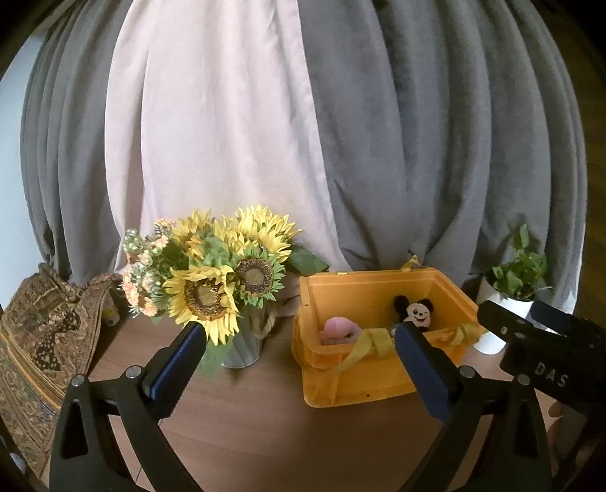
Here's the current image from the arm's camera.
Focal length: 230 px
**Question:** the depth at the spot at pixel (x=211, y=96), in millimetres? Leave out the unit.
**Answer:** 317

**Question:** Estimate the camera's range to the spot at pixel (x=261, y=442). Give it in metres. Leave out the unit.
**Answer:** 0.250

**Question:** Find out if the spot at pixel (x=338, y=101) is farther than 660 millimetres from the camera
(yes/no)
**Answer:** No

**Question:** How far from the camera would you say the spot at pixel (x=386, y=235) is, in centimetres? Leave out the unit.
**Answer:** 42.9

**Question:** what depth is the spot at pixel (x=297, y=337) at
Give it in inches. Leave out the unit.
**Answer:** 14.2

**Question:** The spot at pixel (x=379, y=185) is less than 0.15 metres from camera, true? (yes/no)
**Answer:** No

